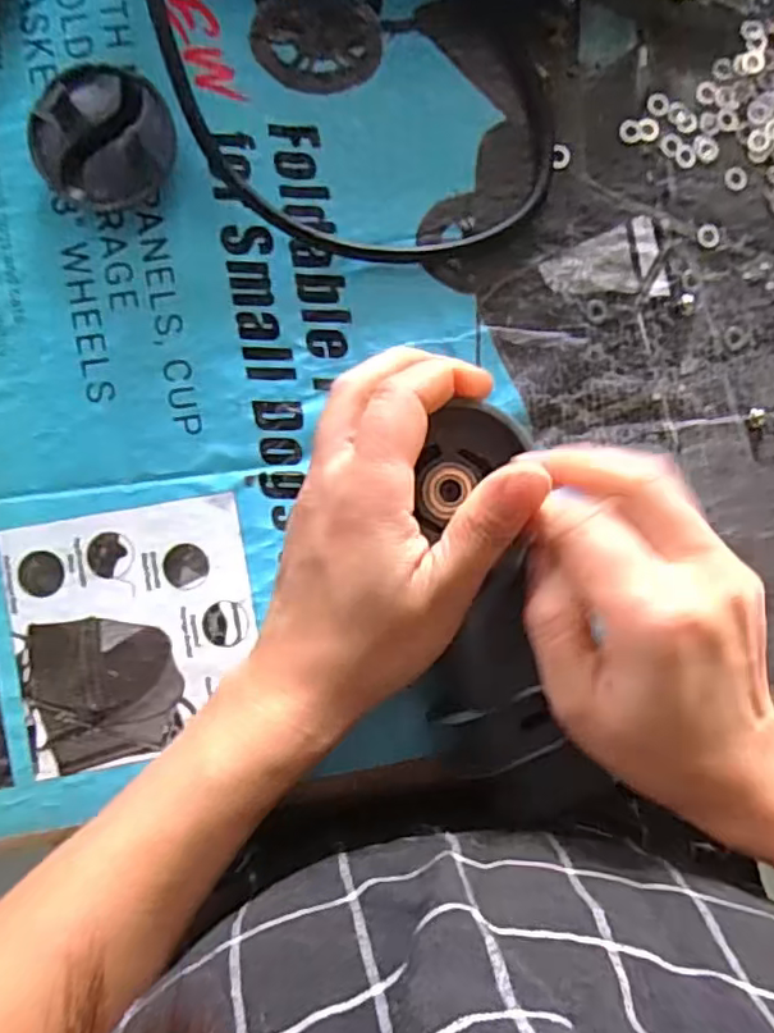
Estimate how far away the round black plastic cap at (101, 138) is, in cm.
29.9
